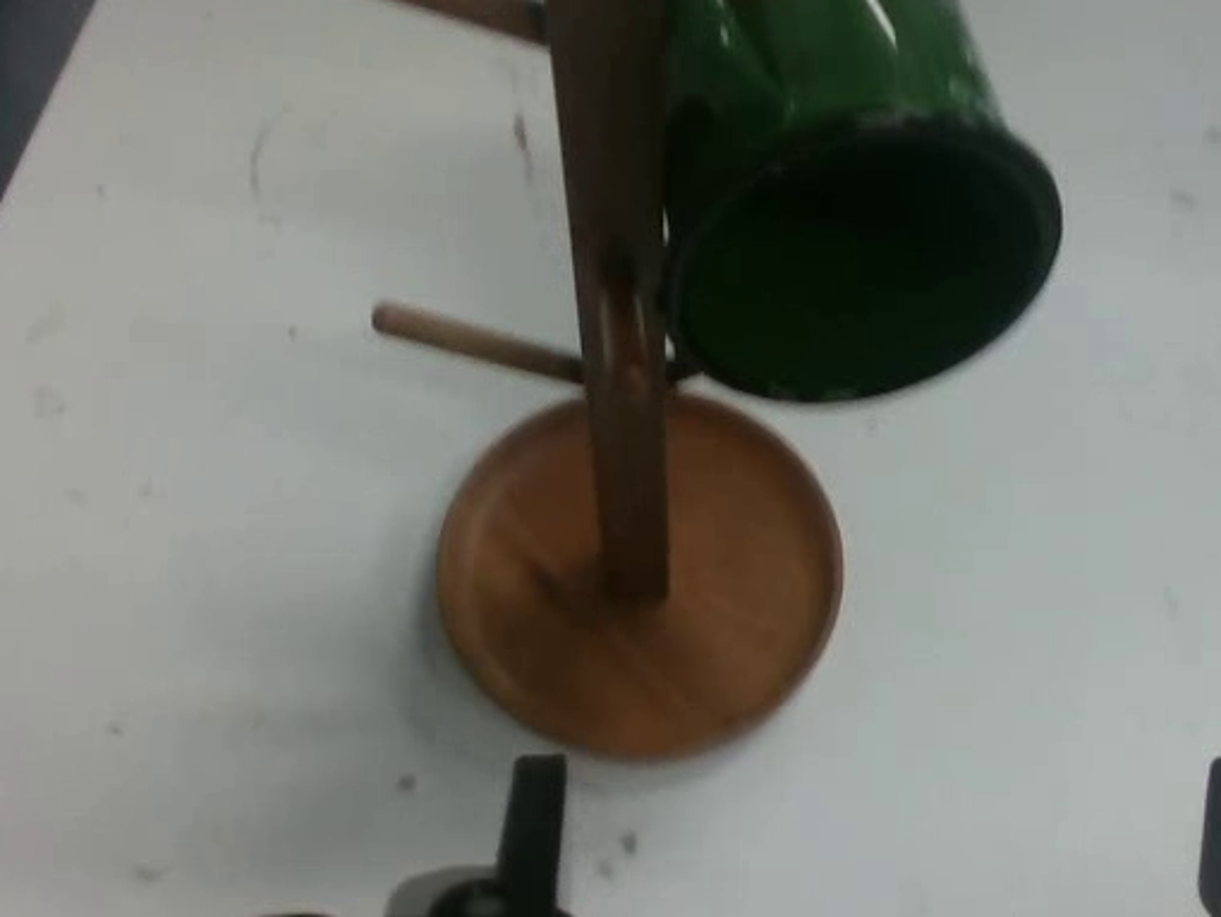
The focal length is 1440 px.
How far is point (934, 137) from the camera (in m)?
0.30
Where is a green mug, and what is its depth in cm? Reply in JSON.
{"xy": [858, 202], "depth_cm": 35.9}
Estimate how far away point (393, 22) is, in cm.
67.4
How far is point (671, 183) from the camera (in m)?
0.32
